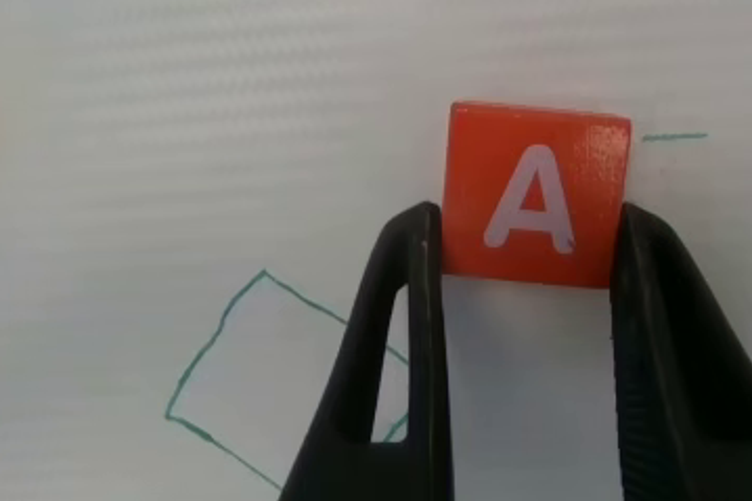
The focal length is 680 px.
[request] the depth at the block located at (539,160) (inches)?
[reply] ~4.3 in
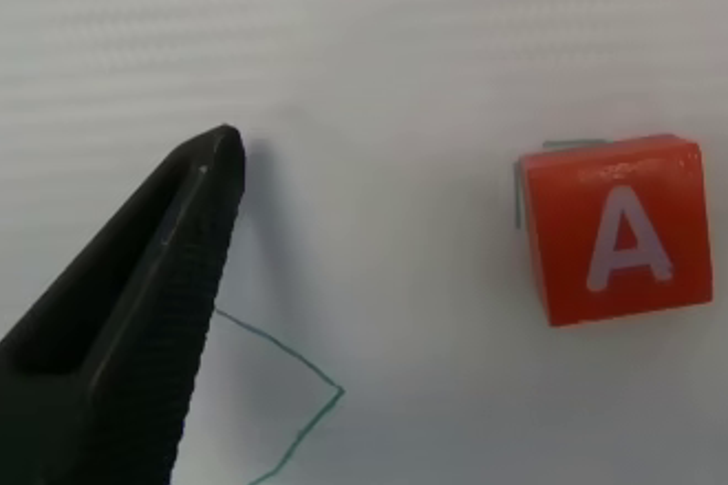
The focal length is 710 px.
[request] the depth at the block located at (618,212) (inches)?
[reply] ~4.8 in
